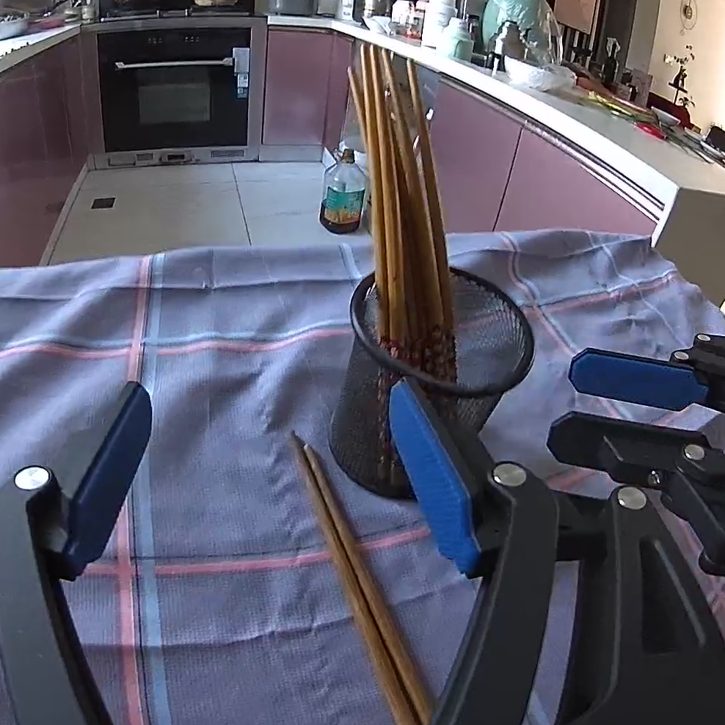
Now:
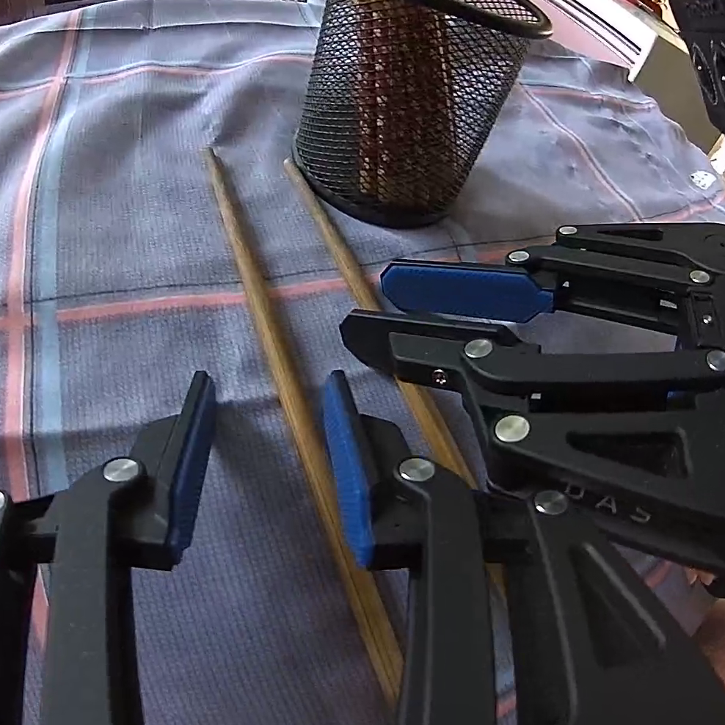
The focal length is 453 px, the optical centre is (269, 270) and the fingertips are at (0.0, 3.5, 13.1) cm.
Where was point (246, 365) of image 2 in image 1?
[285, 608]
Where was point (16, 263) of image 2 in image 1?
[122, 528]
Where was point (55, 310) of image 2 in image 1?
[153, 566]
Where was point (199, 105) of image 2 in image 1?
[255, 387]
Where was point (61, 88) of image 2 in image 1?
[139, 357]
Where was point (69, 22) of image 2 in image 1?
[140, 276]
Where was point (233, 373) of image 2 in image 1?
[276, 613]
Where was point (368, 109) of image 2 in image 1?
[385, 422]
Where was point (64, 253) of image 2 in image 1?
[158, 524]
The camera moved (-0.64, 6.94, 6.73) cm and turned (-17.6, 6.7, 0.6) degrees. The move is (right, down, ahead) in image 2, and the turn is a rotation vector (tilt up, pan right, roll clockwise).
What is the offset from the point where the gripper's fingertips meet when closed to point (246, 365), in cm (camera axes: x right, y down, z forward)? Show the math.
Match in image 1: (285, 608)
Lens distortion: too large to triangulate
Depth by eye: about 13.6 cm
Right of the camera = (x - centre x) * depth / focal length = (246 - 269) * 13.6 / 453 = -0.7 cm
Down from the camera = (y - centre y) * depth / focal length = (365 - 270) * 13.6 / 453 = 2.9 cm
Offset = (right, down, depth) - fingertips = (-0.7, 2.9, 13.6) - (0.0, 3.5, 13.1) = (-0.7, -0.6, 0.5) cm
Would closing now pinch that exact spot? maybe
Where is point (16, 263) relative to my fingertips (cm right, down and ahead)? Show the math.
Match in image 1: (122, 528)
Lens distortion: too large to triangulate
Depth by eye: about 14.3 cm
Right of the camera: about -9.0 cm
Down from the camera: about -0.2 cm
Offset = (right, down, depth) - fingertips = (-9.0, -0.2, 14.3) - (0.0, 3.5, 13.1) = (-9.0, -3.7, 1.2) cm
Would closing now pinch that exact spot? no
